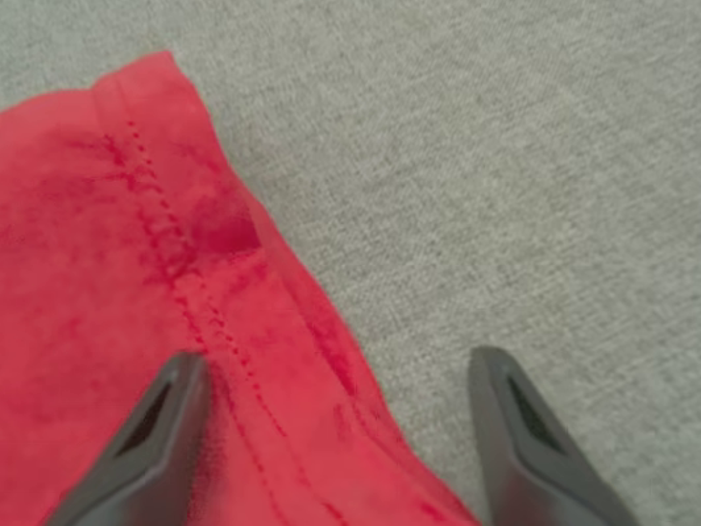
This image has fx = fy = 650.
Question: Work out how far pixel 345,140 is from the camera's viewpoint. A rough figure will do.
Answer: 14 cm

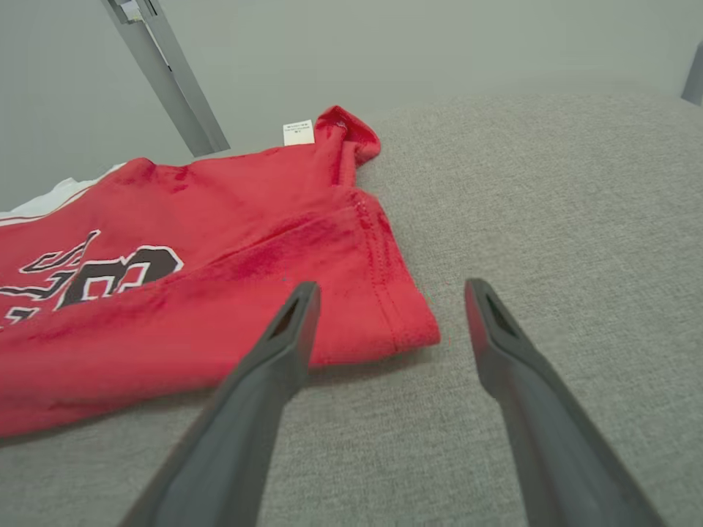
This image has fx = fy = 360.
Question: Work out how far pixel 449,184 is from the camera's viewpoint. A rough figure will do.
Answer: 23 cm

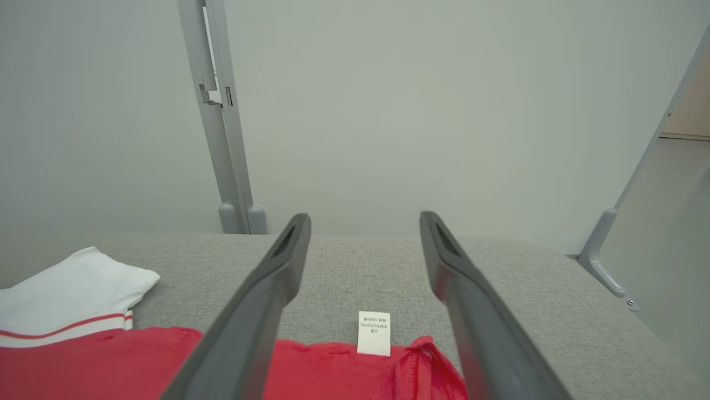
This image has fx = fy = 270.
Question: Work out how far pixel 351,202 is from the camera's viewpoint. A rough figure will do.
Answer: 65 cm

